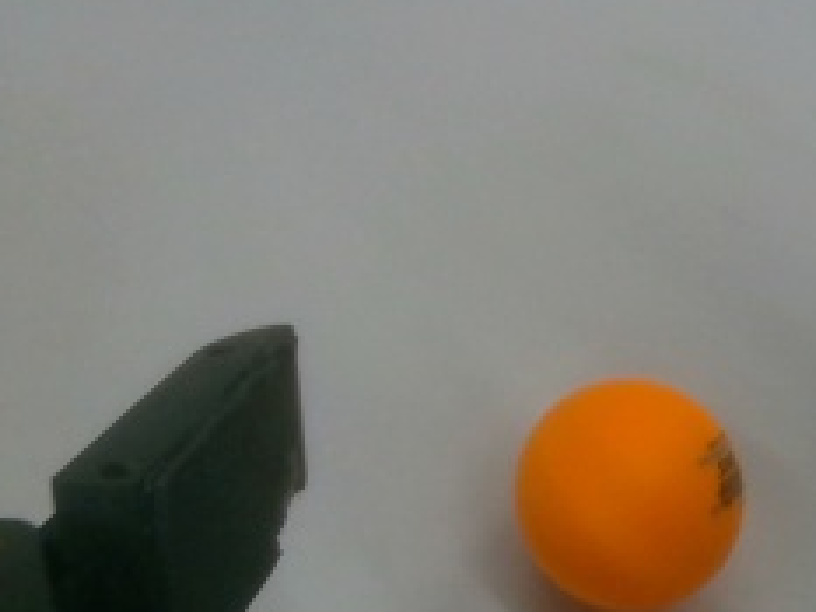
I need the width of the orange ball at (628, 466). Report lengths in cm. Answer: It's about 3.7 cm across.
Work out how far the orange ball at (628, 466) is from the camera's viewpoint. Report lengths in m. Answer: Looks like 0.125 m.
